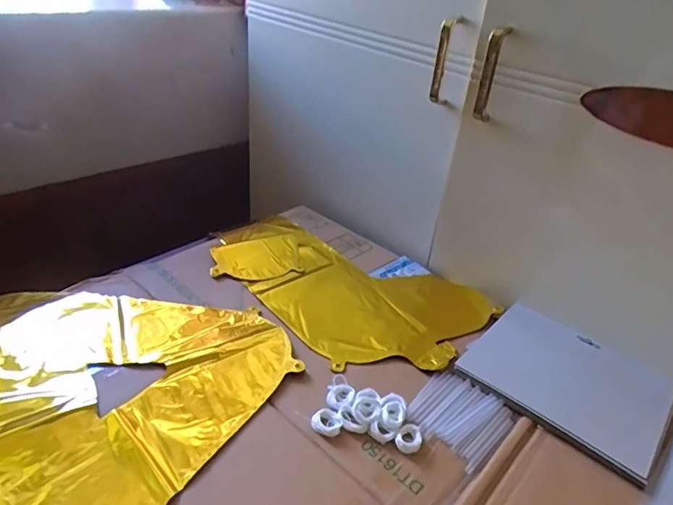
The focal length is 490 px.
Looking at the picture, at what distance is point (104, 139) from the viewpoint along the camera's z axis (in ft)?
3.911

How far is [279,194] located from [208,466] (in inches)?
31.98

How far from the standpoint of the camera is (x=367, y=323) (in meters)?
0.597

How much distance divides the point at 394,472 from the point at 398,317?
20.8cm

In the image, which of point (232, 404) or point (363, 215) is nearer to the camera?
point (232, 404)

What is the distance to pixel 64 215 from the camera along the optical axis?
0.971m

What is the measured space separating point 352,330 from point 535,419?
214 mm

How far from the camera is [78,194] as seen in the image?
3.114 feet

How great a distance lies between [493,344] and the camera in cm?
66.8

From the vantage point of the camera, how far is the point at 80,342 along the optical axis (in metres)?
0.575

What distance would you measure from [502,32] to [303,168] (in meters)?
0.654

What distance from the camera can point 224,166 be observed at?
3.614ft

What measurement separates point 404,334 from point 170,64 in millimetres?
860

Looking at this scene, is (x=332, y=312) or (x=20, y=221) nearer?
(x=332, y=312)

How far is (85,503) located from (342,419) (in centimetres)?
22.0

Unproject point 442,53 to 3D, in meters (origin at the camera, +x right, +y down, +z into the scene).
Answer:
(0.129, -0.243, 0.603)

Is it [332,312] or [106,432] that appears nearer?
[106,432]

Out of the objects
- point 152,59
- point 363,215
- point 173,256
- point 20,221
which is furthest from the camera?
point 363,215

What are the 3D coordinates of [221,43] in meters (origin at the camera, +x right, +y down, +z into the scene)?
(-0.265, -0.479, 1.133)

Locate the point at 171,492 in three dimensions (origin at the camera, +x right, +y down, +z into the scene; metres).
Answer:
(-0.134, 0.195, 0.401)

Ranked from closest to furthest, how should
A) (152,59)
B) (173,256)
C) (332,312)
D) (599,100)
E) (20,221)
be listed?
(599,100) → (332,312) → (173,256) → (20,221) → (152,59)

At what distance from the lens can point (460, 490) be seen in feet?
1.397

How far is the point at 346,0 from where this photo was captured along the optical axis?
1.309 meters
